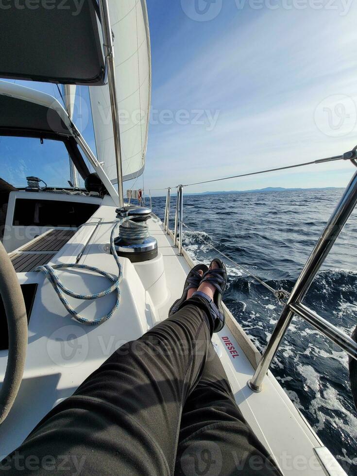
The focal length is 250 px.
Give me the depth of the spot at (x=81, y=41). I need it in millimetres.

It's roughly 1013 millimetres from the lens.

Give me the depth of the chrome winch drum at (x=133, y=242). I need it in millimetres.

It's roughly 984 millimetres from the lens.

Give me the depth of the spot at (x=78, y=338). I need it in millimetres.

It's roughly 600 millimetres from the lens.

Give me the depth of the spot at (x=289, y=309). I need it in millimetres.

It's roughly 603 millimetres from the lens.

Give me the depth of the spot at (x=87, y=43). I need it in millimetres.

It's roughly 1021 millimetres from the lens.

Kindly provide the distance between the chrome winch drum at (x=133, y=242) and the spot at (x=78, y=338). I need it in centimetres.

Straight line: 44.8 centimetres.

